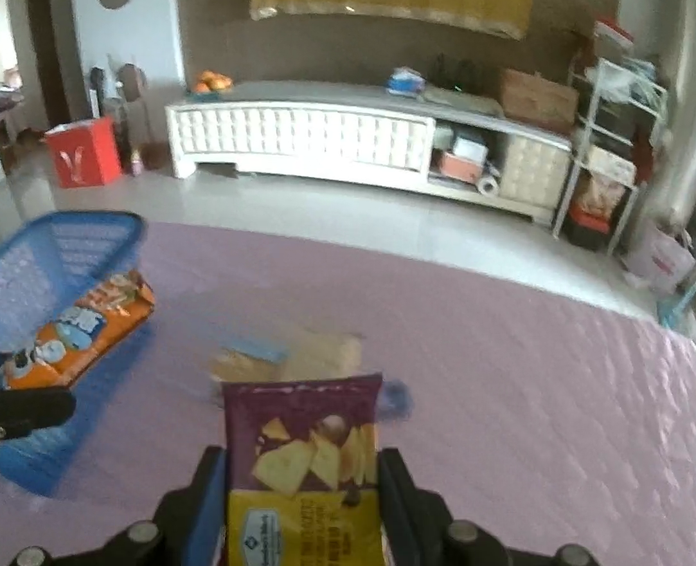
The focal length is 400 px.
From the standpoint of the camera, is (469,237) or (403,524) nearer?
(403,524)

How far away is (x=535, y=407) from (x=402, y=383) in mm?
136

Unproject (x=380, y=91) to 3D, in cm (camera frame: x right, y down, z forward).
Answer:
(14.8, -79.2, 148.8)

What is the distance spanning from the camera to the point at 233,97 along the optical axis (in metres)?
1.440

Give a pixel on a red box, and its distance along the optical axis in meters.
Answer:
(85, 154), 1.533 meters

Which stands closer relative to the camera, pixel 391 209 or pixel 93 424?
pixel 93 424

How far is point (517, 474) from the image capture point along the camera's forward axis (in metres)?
0.272

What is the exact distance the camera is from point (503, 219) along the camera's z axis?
1.525 meters

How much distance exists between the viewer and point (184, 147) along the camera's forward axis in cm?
158.5

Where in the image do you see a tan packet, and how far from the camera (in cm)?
[307,350], 33.6 cm

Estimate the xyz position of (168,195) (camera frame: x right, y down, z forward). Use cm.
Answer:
(-75.2, -40.5, 155.2)

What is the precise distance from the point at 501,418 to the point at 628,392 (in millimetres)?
181

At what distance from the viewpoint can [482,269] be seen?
124.7 cm

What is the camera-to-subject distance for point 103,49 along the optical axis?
1.521 metres

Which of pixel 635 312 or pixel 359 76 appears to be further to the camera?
pixel 359 76

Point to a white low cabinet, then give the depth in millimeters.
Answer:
(365,131), 1442 millimeters

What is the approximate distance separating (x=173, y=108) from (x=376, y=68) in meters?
0.879

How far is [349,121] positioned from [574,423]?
4.439 feet

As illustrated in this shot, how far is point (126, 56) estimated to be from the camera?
155.8 cm

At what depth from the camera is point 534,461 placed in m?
0.282

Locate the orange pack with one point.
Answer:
(76, 330)
